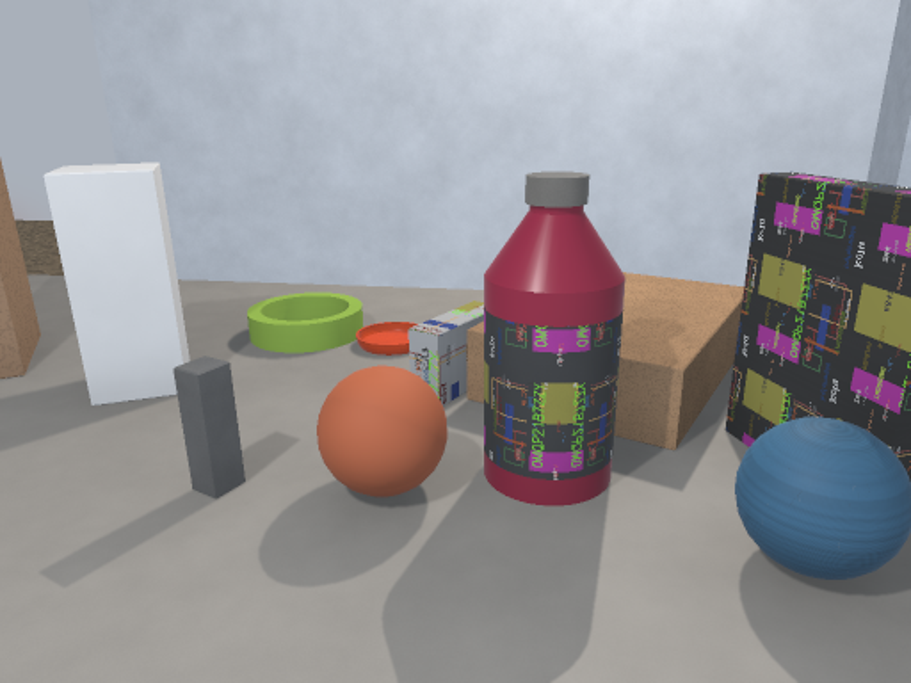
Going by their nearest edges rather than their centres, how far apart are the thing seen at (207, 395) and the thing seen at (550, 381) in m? 0.13 m
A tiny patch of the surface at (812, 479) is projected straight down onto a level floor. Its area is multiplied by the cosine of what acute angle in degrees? 51°
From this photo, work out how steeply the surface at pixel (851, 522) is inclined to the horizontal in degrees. 75°
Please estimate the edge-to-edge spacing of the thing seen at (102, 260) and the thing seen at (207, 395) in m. 0.13 m
